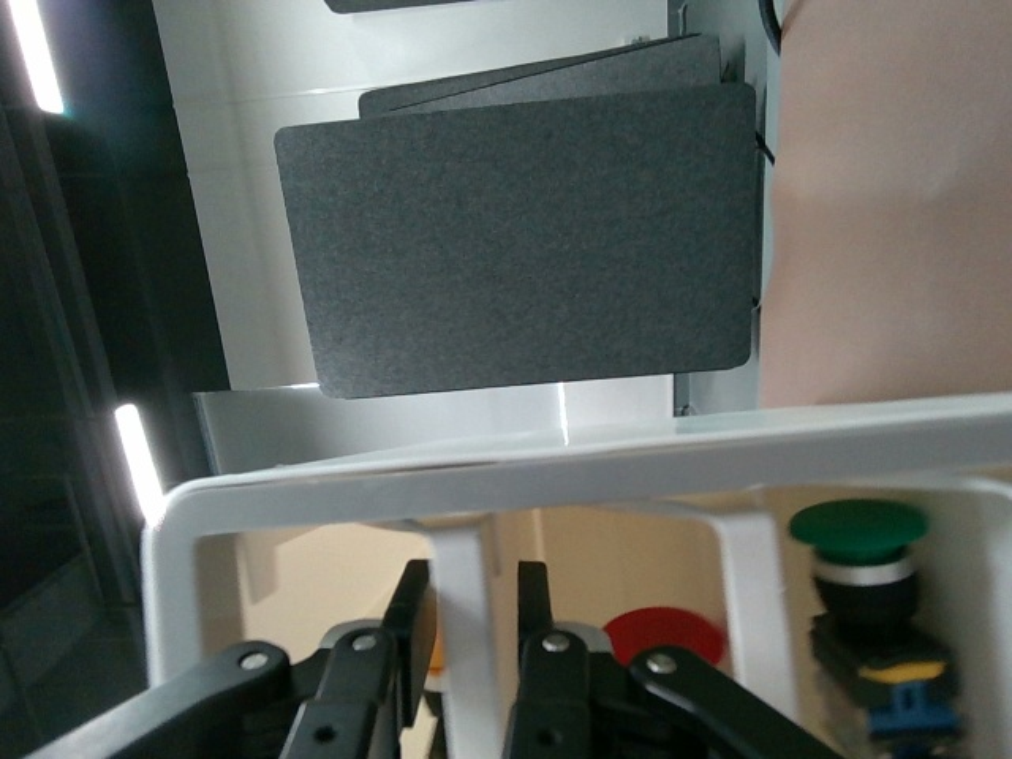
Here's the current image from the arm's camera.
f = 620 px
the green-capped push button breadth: 2.0 centimeters
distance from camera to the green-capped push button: 18.4 centimeters
